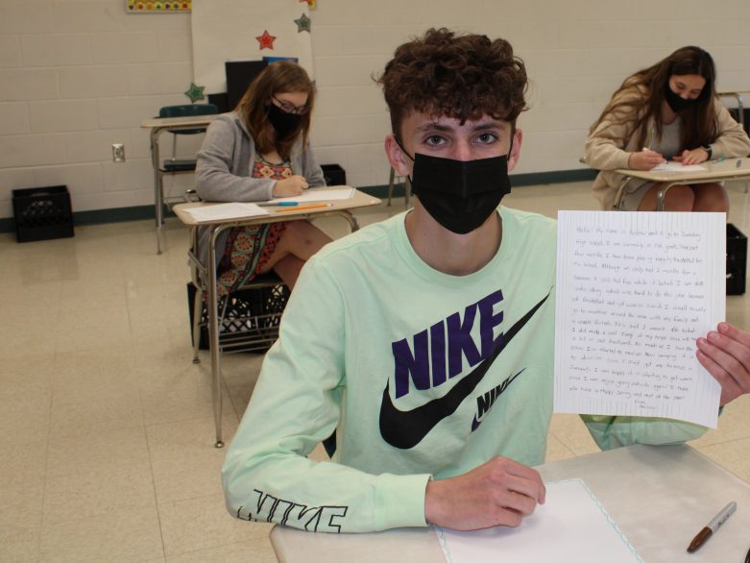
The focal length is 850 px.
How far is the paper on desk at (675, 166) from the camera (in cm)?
363.9
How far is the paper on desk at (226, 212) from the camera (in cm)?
292.0
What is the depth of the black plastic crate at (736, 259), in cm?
435.5
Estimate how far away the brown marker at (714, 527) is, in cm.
95.2
